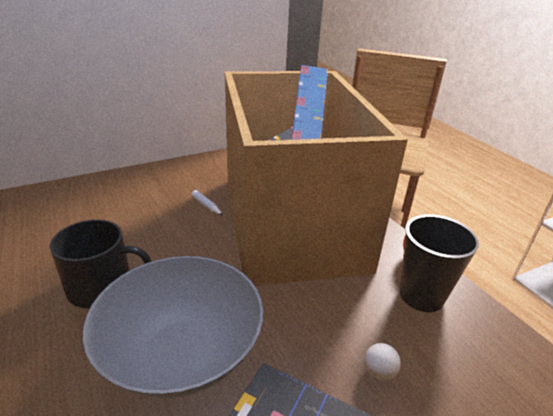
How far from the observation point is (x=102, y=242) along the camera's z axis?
1.917ft

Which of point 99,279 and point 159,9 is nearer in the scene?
point 99,279

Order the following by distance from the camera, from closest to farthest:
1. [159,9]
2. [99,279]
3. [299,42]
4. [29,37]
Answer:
[99,279] < [29,37] < [159,9] < [299,42]

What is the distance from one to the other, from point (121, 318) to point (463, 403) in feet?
1.321

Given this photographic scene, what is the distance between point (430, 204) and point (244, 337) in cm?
219.1

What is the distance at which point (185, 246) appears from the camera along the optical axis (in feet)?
2.148

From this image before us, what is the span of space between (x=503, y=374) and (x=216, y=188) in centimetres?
55.5

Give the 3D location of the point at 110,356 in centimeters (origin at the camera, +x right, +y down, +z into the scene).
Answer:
(-18.2, 16.2, 44.8)

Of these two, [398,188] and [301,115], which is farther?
[398,188]

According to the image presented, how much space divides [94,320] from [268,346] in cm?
20.2

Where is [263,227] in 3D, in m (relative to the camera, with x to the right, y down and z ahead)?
(-0.016, 0.025, 0.531)

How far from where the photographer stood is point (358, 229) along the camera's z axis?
22.17 inches

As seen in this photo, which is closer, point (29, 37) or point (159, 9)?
point (29, 37)

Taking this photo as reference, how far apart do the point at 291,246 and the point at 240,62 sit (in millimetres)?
526

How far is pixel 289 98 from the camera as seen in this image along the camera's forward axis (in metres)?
0.744

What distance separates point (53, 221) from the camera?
69.6 centimetres

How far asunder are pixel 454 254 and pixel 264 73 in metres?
0.426

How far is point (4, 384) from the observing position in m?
0.446

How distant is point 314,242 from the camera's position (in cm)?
56.2

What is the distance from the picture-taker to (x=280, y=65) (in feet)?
3.158

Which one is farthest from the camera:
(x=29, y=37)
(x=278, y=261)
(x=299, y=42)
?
(x=299, y=42)

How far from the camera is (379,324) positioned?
0.538m

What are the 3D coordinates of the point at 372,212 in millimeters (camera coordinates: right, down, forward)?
(129, 6, 550)
